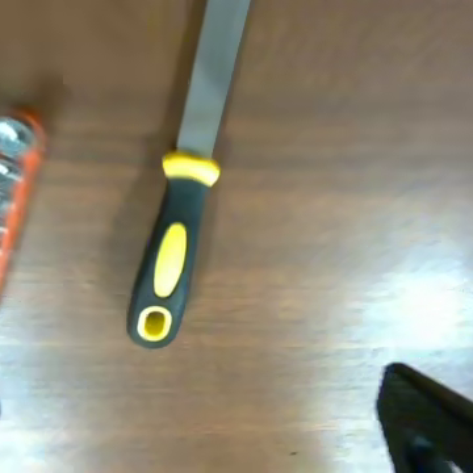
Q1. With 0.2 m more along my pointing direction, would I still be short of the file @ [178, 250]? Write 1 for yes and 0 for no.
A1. 0

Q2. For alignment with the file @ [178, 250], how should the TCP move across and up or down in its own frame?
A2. left by 0.005 m and down by 0.021 m

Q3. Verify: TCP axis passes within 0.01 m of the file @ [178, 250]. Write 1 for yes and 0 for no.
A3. 0

